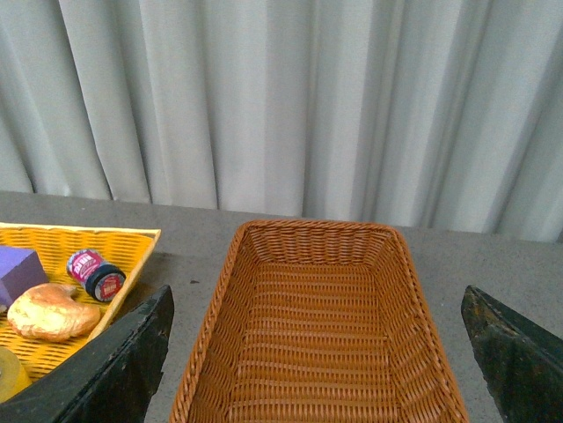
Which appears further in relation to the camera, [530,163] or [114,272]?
[530,163]

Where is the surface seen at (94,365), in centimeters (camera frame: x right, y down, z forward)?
(-3.6, 2.9, 6.7)

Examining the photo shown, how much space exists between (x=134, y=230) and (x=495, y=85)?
0.59 m

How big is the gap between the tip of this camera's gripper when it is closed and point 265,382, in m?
0.31

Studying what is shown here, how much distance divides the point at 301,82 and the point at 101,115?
1.139 ft

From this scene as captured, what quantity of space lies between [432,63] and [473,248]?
0.31m

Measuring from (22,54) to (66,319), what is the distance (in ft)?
1.50

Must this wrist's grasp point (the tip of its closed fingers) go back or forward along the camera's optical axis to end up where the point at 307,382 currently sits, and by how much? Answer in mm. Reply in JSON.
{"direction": "forward", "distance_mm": 266}

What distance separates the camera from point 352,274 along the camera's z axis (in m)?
0.52

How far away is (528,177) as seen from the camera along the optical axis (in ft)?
2.02

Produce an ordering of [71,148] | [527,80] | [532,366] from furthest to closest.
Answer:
1. [71,148]
2. [527,80]
3. [532,366]

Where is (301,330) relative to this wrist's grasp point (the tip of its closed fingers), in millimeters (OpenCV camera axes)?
(16, 117, 325)

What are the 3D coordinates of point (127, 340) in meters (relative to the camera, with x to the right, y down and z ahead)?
(-0.033, 0.027, 0.074)

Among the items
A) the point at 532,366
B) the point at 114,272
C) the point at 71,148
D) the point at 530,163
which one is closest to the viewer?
the point at 532,366

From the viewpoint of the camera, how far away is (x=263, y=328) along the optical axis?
429 mm

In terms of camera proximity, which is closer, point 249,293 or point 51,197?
point 249,293

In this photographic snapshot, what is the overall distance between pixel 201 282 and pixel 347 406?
268 millimetres

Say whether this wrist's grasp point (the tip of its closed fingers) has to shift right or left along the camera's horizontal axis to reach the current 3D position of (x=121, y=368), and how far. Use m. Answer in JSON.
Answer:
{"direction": "left", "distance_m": 0.041}

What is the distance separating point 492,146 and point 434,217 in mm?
176

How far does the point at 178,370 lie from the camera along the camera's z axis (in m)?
0.39

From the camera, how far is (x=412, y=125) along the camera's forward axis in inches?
22.99

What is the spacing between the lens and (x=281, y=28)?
1.675 feet

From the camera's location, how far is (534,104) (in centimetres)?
52.7

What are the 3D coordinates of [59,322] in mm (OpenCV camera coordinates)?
(-252, 120, 393)

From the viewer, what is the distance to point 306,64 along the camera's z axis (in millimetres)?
551

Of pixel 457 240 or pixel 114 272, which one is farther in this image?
pixel 457 240

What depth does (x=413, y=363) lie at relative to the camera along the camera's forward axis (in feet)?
1.16
